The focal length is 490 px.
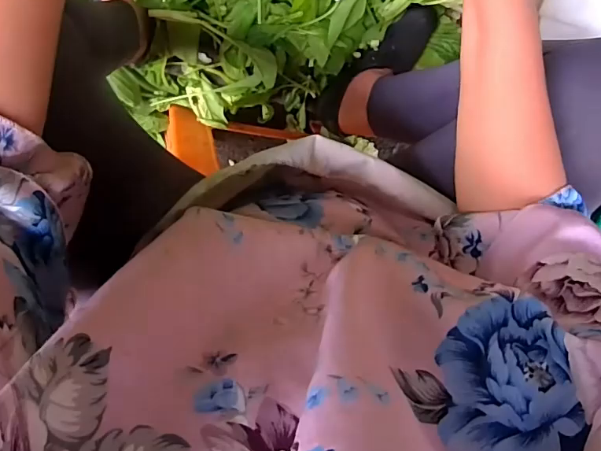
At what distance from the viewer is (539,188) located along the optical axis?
0.999 feet

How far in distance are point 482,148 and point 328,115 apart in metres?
0.392

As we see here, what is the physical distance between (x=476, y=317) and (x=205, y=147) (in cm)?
47.8

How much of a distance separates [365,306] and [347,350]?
0.043m

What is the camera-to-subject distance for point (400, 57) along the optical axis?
24.45 inches

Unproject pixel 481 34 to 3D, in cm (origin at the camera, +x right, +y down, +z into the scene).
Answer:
(12.4, -12.8, 29.6)

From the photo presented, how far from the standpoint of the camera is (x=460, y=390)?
191 millimetres

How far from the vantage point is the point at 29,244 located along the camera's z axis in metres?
0.203

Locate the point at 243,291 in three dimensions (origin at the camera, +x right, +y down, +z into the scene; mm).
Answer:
(-29, 34, 244)

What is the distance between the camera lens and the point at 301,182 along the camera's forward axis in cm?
42.5

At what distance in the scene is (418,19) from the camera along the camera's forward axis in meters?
0.608

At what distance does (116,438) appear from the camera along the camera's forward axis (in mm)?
149

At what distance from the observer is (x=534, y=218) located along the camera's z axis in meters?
0.291

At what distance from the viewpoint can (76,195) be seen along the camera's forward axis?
255 mm

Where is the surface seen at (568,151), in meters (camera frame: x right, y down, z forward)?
(0.229, -0.057, 0.366)

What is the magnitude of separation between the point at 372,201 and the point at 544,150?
0.159 meters
